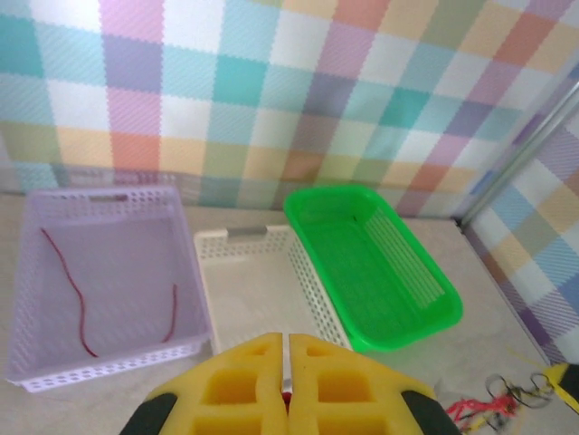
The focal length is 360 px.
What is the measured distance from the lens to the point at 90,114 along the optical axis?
0.62m

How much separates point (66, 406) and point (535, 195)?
1055mm

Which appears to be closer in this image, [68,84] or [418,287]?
[68,84]

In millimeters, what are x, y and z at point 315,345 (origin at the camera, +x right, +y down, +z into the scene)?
(7, 30, 83)

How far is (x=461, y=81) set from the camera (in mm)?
719

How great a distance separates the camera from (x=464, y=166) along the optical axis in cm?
91.3

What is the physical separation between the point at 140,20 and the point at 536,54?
0.75 metres

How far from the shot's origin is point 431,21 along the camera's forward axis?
2.022 ft

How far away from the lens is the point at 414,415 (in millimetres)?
57

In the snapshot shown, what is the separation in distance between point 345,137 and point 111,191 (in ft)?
1.59

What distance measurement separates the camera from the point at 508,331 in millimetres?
793

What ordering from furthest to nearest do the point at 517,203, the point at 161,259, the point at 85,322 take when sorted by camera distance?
the point at 517,203 → the point at 161,259 → the point at 85,322

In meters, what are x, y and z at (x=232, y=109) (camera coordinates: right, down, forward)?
(-0.098, -0.206, 0.667)

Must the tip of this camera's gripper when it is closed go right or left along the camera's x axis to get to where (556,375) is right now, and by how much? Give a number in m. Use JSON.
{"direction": "right", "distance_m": 0.379}

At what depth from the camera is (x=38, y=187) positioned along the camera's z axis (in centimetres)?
70.5

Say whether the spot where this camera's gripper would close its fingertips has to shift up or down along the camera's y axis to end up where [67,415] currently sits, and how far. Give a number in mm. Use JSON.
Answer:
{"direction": "down", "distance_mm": 231}

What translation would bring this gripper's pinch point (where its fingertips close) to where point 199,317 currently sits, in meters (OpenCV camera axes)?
(-0.137, 0.123, 0.475)

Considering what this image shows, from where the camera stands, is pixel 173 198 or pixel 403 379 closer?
pixel 403 379

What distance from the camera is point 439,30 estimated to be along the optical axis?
2.072 ft

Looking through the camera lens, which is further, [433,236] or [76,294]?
[433,236]

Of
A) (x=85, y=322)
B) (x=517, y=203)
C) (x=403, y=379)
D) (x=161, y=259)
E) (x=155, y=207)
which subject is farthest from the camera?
(x=517, y=203)

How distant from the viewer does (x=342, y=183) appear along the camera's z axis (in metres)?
0.87

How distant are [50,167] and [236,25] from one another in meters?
0.45

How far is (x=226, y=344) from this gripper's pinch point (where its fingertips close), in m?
0.54

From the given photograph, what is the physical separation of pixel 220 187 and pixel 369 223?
1.200 ft

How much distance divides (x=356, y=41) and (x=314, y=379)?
2.156ft

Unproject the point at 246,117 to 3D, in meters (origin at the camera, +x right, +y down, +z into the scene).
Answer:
(-0.073, -0.195, 0.685)
